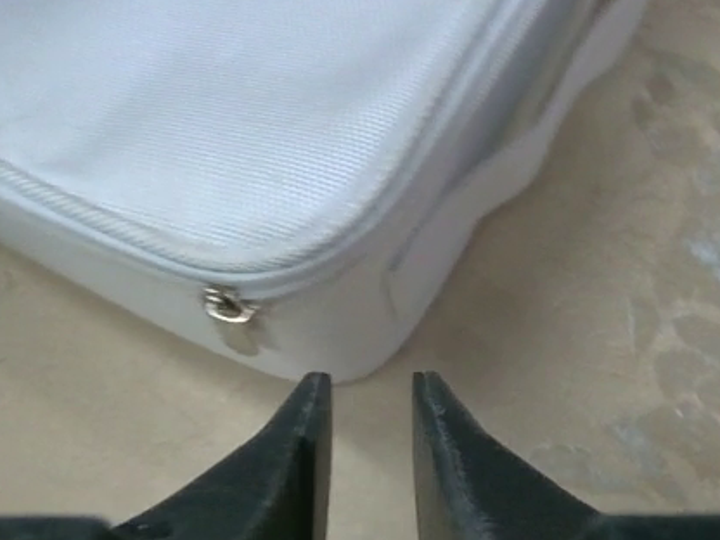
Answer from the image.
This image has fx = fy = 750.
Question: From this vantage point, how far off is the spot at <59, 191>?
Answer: The depth is 189 mm.

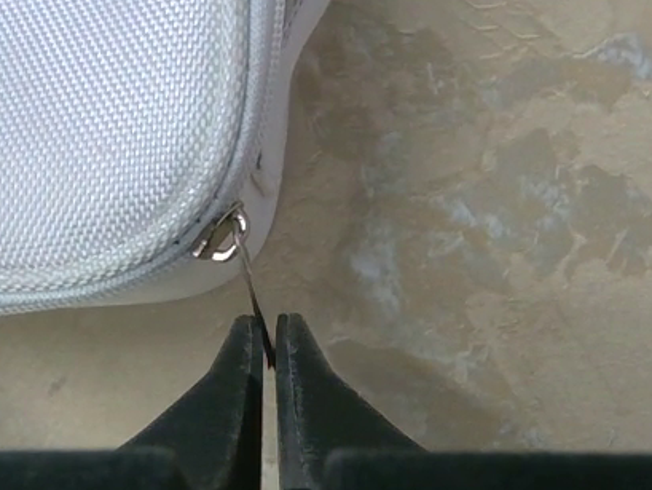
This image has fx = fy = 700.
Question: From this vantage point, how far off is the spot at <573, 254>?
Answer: The depth is 217 mm.

